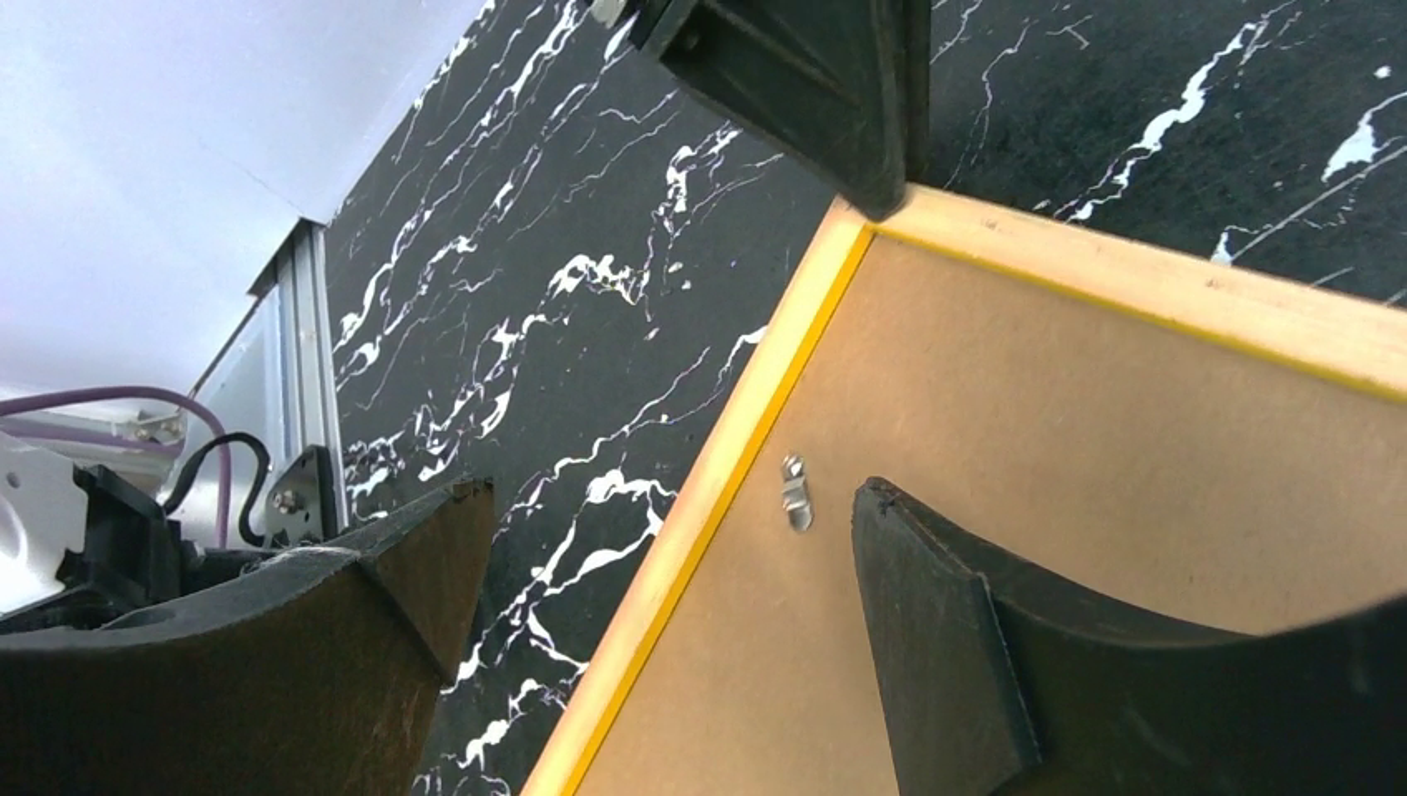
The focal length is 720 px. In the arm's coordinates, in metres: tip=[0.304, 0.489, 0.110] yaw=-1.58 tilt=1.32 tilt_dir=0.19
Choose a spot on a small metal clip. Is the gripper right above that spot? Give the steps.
Small metal clip: pixel (793, 468)
Where the gripper would land: (859, 547)
Offset right in the image ~ -0.014 m
Offset up in the image ~ 0.024 m
Image right, in the arm's axes = (cos(yaw), sin(yaw)) = (cos(-1.58), sin(-1.58)) = (-0.009, -1.000)
Image up, in the arm's axes = (-sin(yaw), cos(yaw)) = (1.000, -0.009)
Move = offset right * image right + offset up * image up = -0.014 * (-0.009, -1.000) + 0.024 * (1.000, -0.009) = (0.024, 0.014) m
Target = tip + move = (0.304, 0.489) + (0.024, 0.014) = (0.328, 0.503) m
Length of the move = sqrt(0.024**2 + 0.014**2) = 0.028 m
Lined up (within 0.02 m)? 0.028 >= 0.02, so no
